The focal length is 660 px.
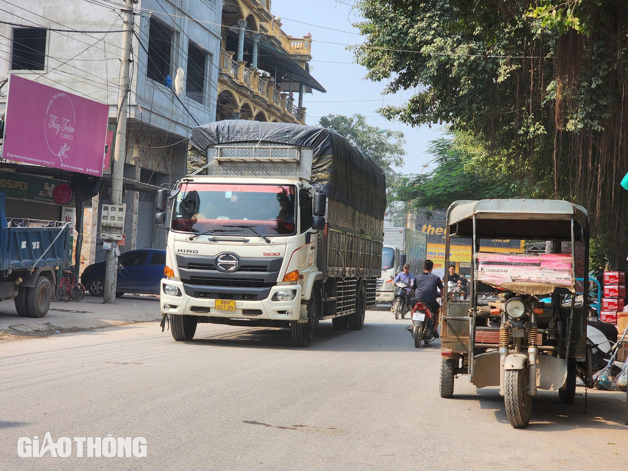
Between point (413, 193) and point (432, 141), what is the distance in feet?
11.3

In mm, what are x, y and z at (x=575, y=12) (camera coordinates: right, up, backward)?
(2716, 2316, -6895)

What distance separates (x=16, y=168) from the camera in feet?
60.2

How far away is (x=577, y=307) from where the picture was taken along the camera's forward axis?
695cm

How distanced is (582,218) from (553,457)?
285cm

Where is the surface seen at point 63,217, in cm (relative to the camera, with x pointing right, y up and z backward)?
(-870, 63, -2303)

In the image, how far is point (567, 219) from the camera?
6844 millimetres

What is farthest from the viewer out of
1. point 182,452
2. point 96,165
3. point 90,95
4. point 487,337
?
point 90,95

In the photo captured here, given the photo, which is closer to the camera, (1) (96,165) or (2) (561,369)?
(2) (561,369)

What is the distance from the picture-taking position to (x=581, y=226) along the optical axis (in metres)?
7.18

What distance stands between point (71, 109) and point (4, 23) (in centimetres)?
717

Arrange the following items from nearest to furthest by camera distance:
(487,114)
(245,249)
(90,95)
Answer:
1. (245,249)
2. (487,114)
3. (90,95)

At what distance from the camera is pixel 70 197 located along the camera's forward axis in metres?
20.5

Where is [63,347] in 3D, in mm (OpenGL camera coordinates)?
(-3928, -1759, -10422)

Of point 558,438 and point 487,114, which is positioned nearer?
point 558,438

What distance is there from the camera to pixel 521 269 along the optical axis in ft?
21.6

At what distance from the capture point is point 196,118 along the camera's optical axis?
88.4 feet

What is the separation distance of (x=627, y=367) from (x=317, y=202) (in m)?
5.82

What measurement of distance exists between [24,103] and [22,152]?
1.25m

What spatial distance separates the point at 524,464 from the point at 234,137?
9.02 m

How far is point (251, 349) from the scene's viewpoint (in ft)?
36.8

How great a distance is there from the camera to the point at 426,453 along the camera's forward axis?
16.6ft

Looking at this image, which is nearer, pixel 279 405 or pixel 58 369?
pixel 279 405
